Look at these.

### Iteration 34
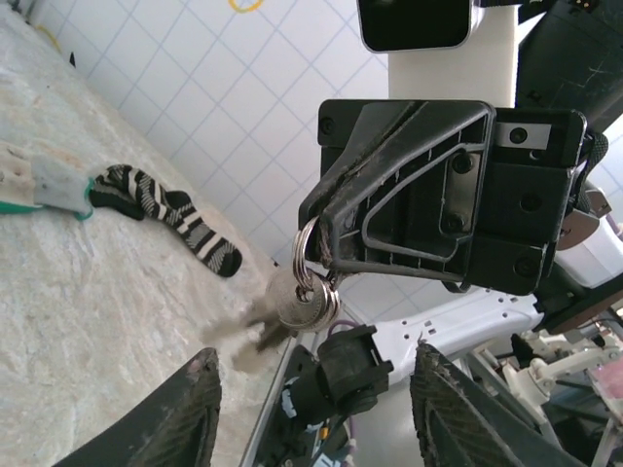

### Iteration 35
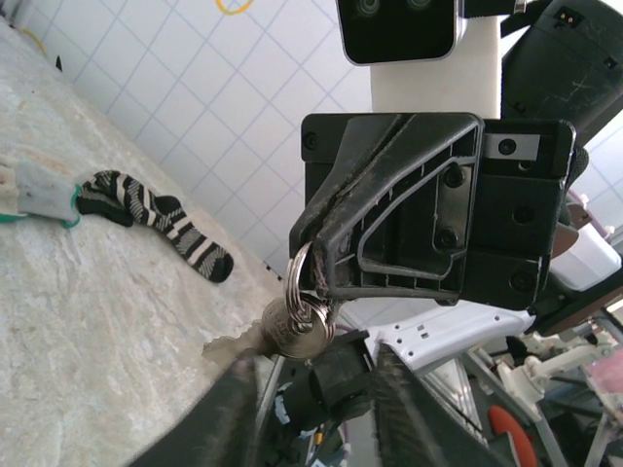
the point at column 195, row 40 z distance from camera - 65.3cm
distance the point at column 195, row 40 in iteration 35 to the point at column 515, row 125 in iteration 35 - 65.5cm
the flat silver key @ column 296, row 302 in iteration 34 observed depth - 9.5cm
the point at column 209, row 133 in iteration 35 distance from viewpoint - 71.0cm
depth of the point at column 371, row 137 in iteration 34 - 12.1cm
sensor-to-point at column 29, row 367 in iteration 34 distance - 31.6cm
